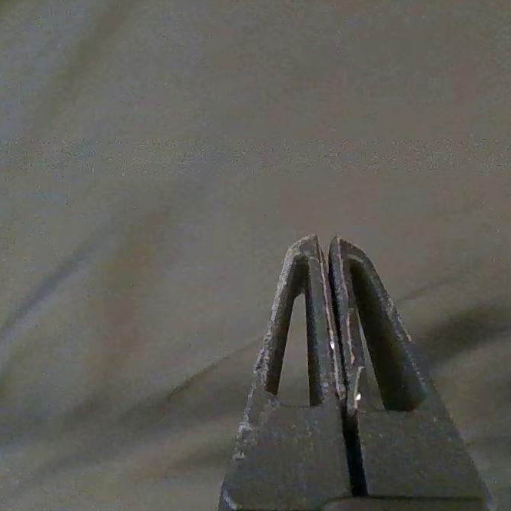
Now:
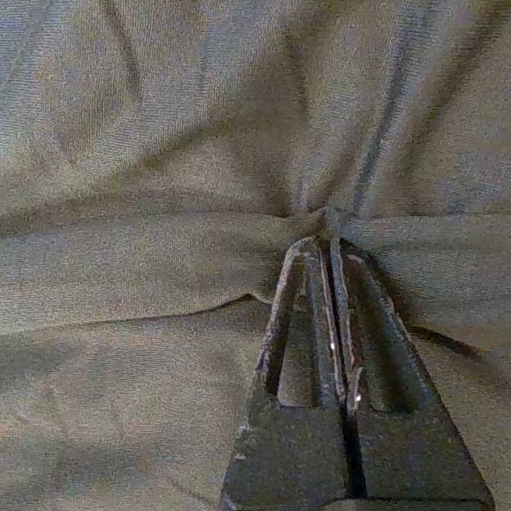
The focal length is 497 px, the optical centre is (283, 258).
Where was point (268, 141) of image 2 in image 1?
[70, 373]
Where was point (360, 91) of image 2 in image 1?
[105, 346]
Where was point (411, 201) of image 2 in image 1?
[139, 395]
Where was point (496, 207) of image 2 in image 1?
[175, 393]
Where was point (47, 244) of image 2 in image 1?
out of view
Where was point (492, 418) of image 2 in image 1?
[197, 506]
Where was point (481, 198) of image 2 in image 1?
[168, 390]
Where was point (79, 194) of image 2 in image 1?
out of view
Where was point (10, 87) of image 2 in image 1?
out of view
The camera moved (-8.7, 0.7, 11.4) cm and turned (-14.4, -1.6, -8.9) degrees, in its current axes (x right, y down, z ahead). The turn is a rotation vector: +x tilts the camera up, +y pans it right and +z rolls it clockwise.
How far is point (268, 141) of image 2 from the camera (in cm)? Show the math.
In image 1: (70, 373)
Lens distortion: small
Without the rotation = (70, 373) rotated by (14.4, 1.6, 8.9) degrees = (85, 214)
Disparity in x = 85 - 268 = -183 px
Pixels from centre = 85 - 283 = -198 px
Depth = (focal length * move right - pixels from centre * move ahead) / disparity = (497 * (-8.7) - (-198) * 11.4) / (-183) = (-4323.9 - (-2257.2)) / (-183) = -2066.7 / (-183) = 11.3 cm
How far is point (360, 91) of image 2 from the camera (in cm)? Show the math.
In image 1: (105, 346)
Lens distortion: small
Without the rotation = (105, 346) rotated by (14.4, 1.6, 8.9) degrees = (120, 193)
Disparity in x = 120 - 360 = -240 px
Pixels from centre = 120 - 283 = -163 px
Depth = (focal length * move right - pixels from centre * move ahead) / disparity = (497 * (-8.7) - (-163) * 11.4) / (-240) = (-4323.9 - (-1858.2)) / (-240) = -2465.7 / (-240) = 10.3 cm
